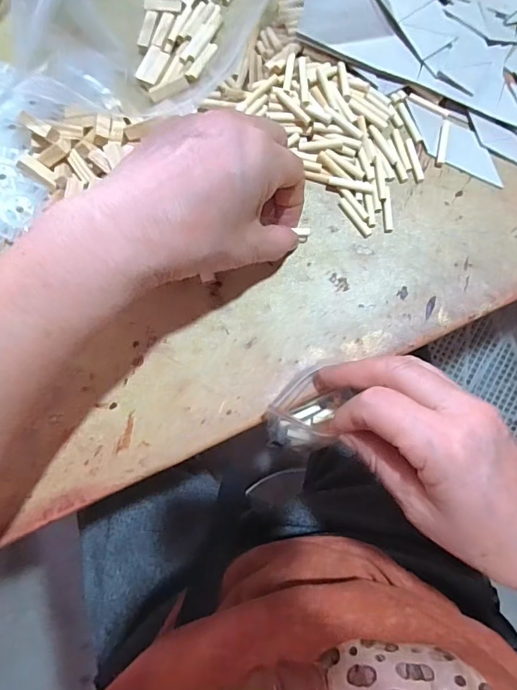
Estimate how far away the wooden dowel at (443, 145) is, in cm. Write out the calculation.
Endpoints: (446, 120), (439, 165)
Actual size ≈ 3.2 cm
Size in the image = √((446 - 439)² + (165 - 120)²) = 46 px
Focal length ≈ 460 px
Distance = focal length · actual size / size in the image = 460 · 3.2 / 46 = 32.0 cm
